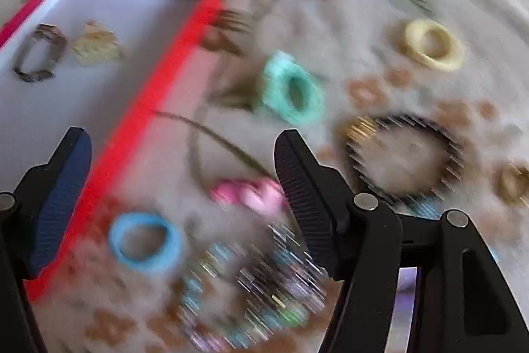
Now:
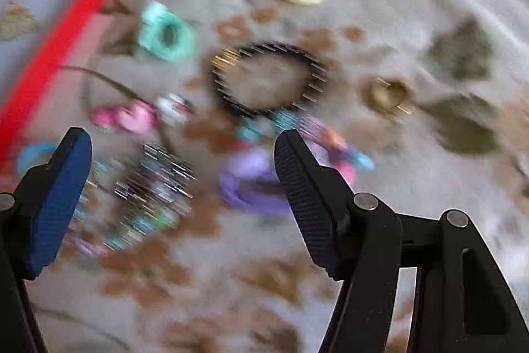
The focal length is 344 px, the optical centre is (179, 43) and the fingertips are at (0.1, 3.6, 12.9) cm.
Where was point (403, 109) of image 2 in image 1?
[525, 200]
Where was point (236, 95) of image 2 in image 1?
[373, 174]
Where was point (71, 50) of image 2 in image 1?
[169, 92]
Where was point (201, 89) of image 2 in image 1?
[335, 164]
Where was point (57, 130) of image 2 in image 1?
[158, 199]
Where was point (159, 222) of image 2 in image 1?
[289, 319]
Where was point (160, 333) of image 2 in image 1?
out of view
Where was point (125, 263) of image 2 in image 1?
out of view
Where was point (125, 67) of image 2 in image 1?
[242, 125]
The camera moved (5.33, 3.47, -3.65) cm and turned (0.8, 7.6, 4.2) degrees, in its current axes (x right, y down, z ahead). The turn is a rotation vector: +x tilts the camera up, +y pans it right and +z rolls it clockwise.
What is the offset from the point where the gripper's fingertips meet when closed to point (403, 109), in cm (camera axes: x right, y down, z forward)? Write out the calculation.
In image 1: (525, 200)
Lens distortion: too large to triangulate
Depth by eye: about 15.3 cm
Right of the camera: about 12.0 cm
Down from the camera: about 3.5 cm
From the fingertips = (right, down, depth) - fingertips = (12.0, 3.5, 15.3) - (0.1, 3.6, 12.9) = (11.9, -0.1, 2.4) cm
Between the fingers? no
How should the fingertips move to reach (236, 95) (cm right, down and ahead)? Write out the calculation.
In image 1: (373, 174)
Lens distortion: too large to triangulate
Depth by eye: about 20.2 cm
Right of the camera = (x - centre x) * depth / focal length = (236 - 179) * 20.2 / 344 = 3.3 cm
Down from the camera = (y - centre y) * depth / focal length = (95 - 43) * 20.2 / 344 = 3.1 cm
From the fingertips = (right, down, depth) - fingertips = (3.3, 3.1, 20.2) - (0.1, 3.6, 12.9) = (3.2, -0.5, 7.3) cm
Between the fingers? no
